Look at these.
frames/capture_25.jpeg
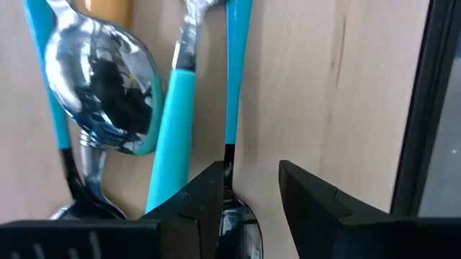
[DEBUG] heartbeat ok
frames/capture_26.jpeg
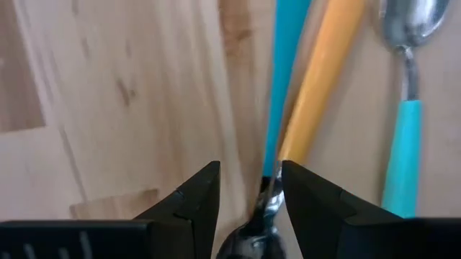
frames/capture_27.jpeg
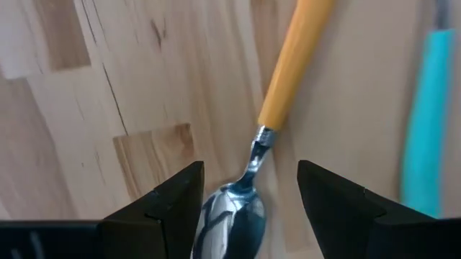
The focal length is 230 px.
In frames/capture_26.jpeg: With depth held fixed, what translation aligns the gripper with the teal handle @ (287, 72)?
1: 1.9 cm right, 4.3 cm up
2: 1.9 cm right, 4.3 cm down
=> 1
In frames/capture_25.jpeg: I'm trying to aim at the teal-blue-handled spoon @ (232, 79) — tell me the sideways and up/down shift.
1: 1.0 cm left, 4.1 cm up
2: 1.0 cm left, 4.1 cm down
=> 1
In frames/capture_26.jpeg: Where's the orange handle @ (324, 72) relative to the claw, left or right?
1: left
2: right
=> 2
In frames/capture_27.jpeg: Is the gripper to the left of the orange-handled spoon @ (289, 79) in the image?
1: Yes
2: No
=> 1
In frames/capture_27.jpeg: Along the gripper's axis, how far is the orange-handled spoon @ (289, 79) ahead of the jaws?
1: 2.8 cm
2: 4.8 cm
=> 1
